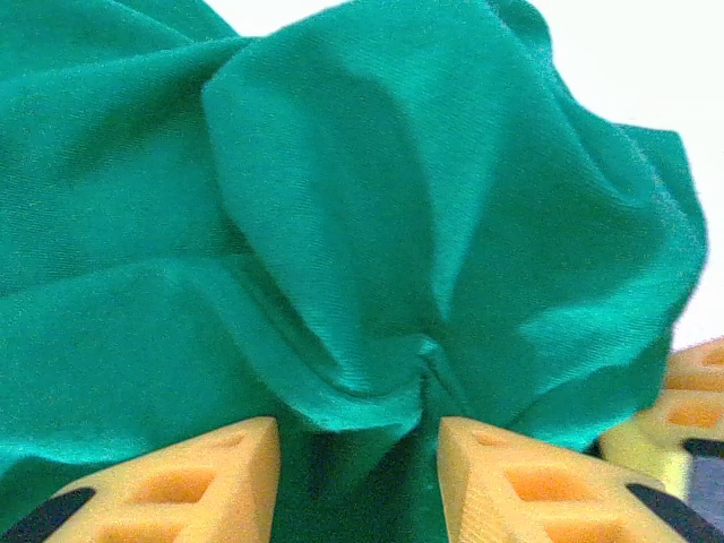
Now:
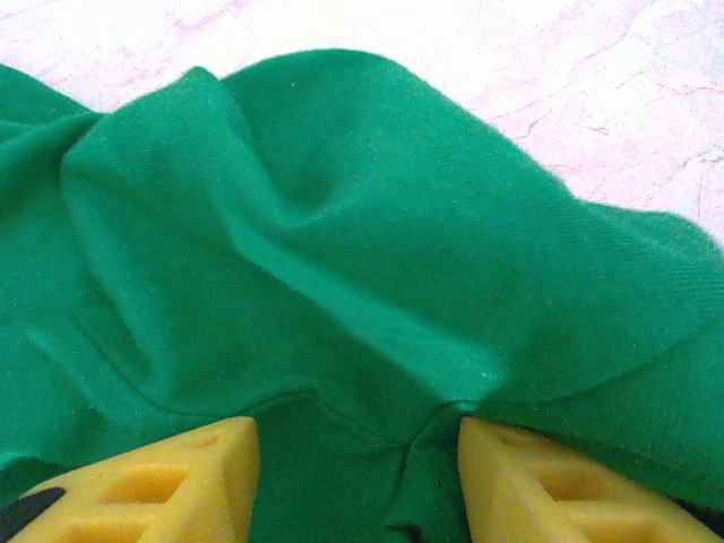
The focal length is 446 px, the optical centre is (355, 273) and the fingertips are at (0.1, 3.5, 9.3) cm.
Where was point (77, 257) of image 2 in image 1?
[213, 191]
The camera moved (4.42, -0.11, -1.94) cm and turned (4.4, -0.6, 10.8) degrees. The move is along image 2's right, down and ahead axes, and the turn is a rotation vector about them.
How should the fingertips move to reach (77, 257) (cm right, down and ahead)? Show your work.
Match in image 1: (213, 191)
Lens distortion: small
Corrected for the turn = (213, 191) rotated by (-4.4, 0.6, -10.8) degrees = (210, 253)
Shift in x = 210 - 77 = 133 px
Pixels from centre = 210 - 355 = -145 px
Depth = (focal length · move right - pixels from centre · move ahead) / shift = (446 · 4.42 - (-145) · (-1.94)) / 133 = (1971.32 - 281.3) / 133 = 1690.02 / 133 = 12.7 cm
Right of the camera = (x - centre x) · depth / focal length = (77 - 355) · 12.7 / 446 = -7.9 cm
Down from the camera = (y - centre y) · depth / focal length = (257 - 273) · 12.7 / 446 = -0.5 cm
From the fingertips = (right, down, depth) - fingertips = (-7.9, -0.5, 12.7) - (0.1, 3.5, 9.3) = (-8.0, -4.0, 3.4) cm
Between the fingers? no
